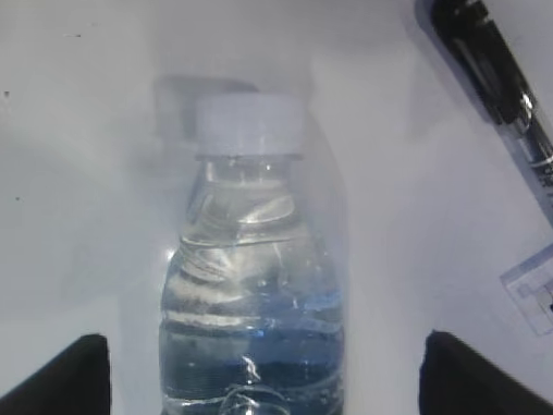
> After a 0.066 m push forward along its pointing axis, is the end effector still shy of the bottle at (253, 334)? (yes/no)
no
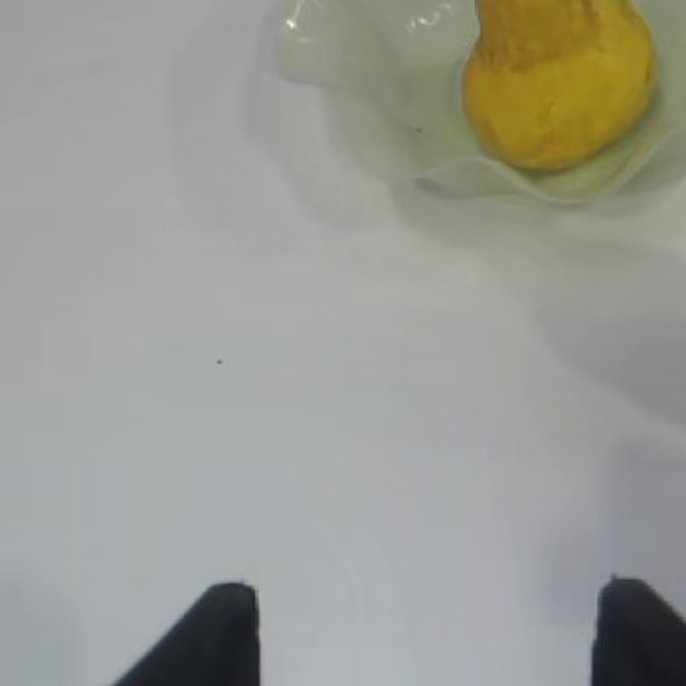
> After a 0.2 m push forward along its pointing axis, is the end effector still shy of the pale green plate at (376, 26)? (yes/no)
yes
